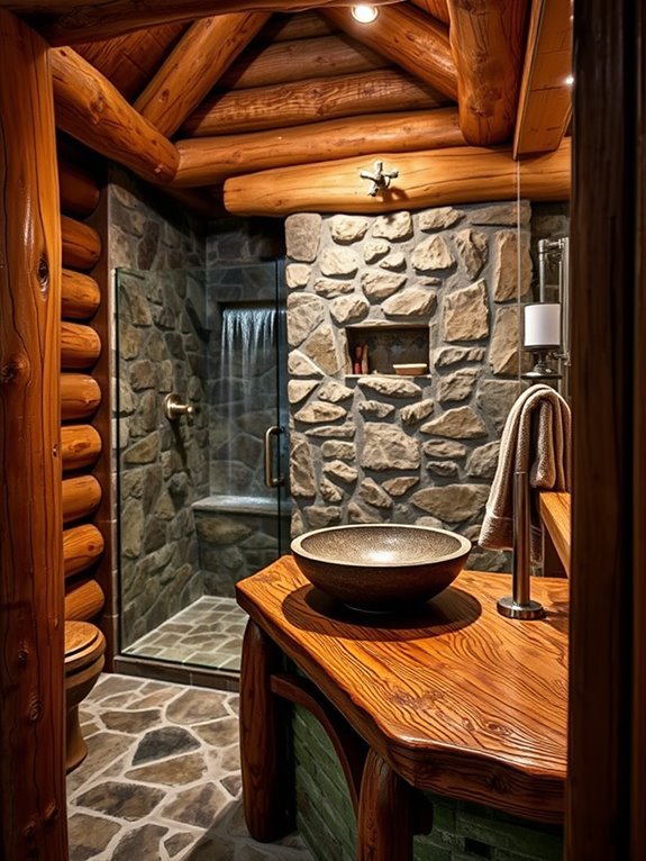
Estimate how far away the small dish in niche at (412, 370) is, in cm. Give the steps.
Edges: (393, 370), (428, 369)
Physical size: about 18.0 cm
Size in pixels = sqrt((428 - 393)^2 + (370 - 369)^2) = 35 px
Focal length: about 630 px
Distance from the camera = focal length * physical size / size in pixels = 630 * 18.0 / 35 = 324.0 cm
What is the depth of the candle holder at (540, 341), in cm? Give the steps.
Edges: (541, 302), (541, 380)
Physical size: about 22.9 cm
Size in pixels = 380 - 302 = 78 px
Distance from the camera = focal length * physical size / size in pixels = 630 * 22.9 / 78 = 185.0 cm
